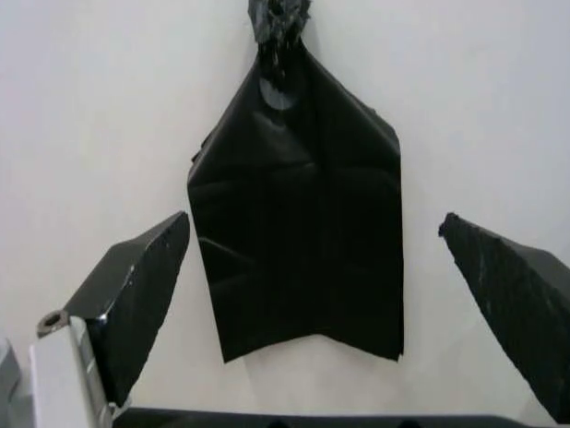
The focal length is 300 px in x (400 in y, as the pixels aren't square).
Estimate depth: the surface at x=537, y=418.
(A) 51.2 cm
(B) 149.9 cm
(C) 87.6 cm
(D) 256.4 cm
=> (A)
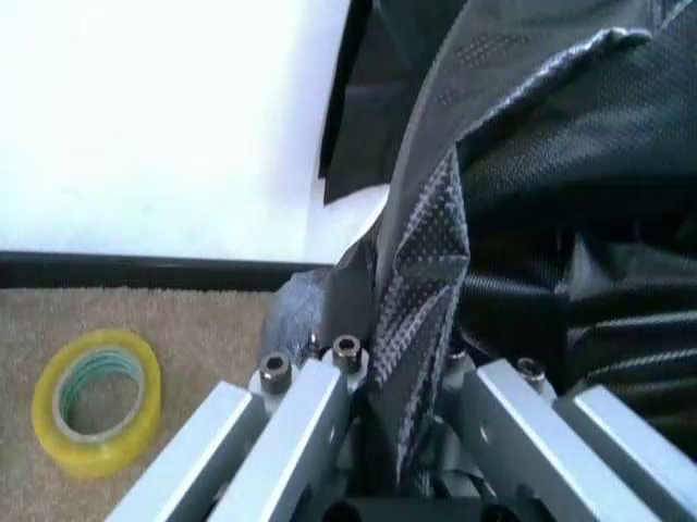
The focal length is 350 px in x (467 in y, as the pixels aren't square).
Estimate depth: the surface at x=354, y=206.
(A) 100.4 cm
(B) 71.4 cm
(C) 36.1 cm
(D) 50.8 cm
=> (D)
